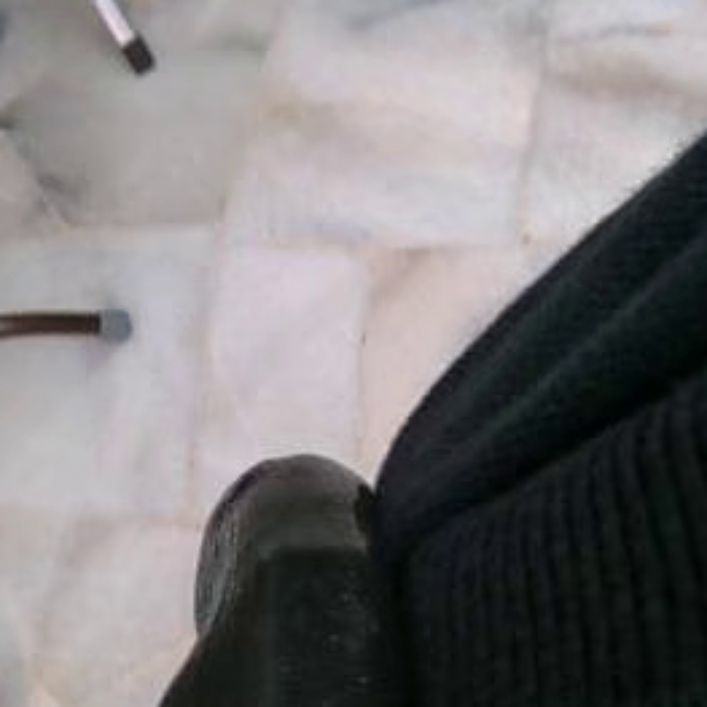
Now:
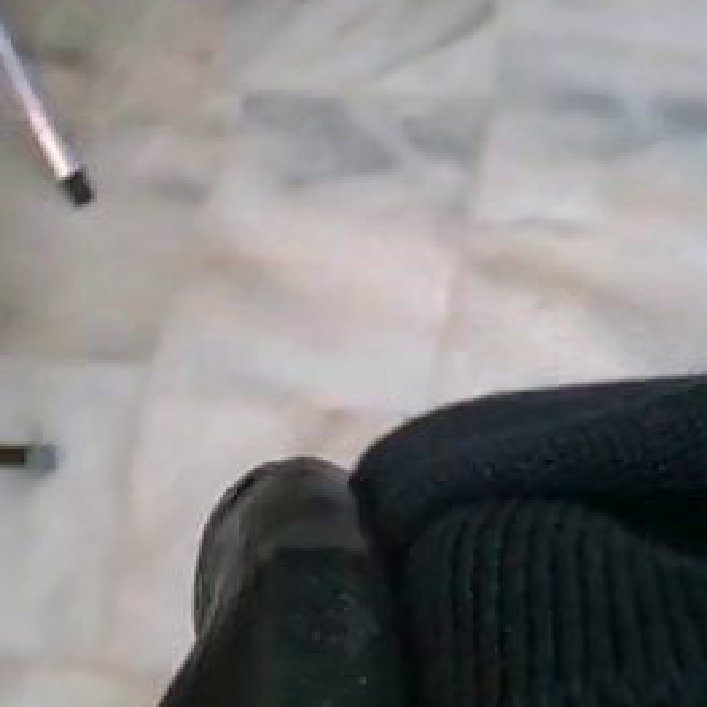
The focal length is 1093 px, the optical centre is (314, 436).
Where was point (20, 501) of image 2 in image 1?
[99, 367]
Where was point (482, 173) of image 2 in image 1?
out of view
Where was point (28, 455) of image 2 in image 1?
[103, 321]
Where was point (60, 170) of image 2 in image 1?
[120, 39]
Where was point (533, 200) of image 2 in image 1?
[614, 6]
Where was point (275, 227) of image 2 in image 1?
[341, 68]
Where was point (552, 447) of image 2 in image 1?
on the gripper
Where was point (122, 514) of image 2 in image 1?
[201, 372]
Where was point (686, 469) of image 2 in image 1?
on the gripper
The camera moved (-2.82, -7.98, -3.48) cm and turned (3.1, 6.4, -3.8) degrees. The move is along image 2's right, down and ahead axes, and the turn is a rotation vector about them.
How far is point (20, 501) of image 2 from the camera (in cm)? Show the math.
In image 1: (99, 367)
Lens distortion: small
With the camera's turn undone = (99, 367) rotated by (-3.1, -6.4, 3.8) degrees = (-27, 407)
Parallax in y = 407 - 501 = -94 px
Pixels from centre = 407 - 436 = -29 px
Depth = (focal length · move down - pixels from centre · move ahead) / parallax = (1093 · (-7.98) - (-29) · (-3.48)) / (-94) = (-8722.14 - 100.92) / (-94) = -8823.06 / (-94) = 93.9 cm
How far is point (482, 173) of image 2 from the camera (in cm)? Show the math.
In image 1: out of view, so can't triangulate
Estimated depth ≈ 97.8 cm
